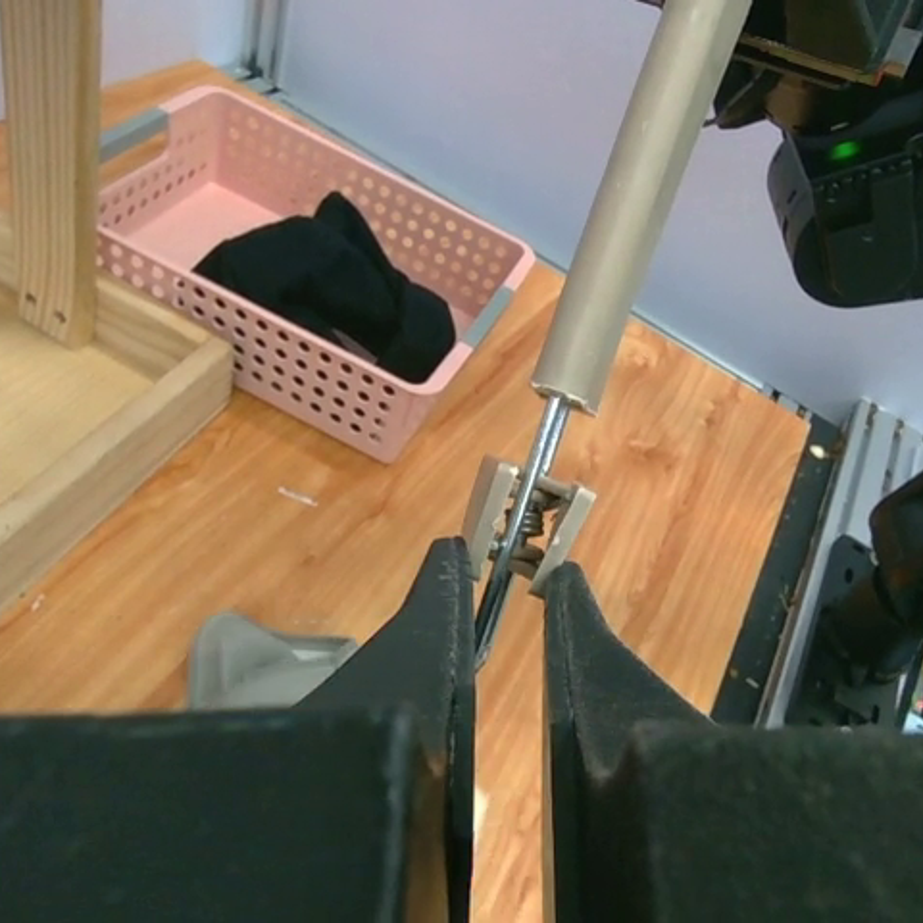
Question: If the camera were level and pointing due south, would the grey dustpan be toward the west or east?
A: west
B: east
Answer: B: east

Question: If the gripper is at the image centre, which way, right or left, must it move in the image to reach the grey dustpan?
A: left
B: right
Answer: A: left

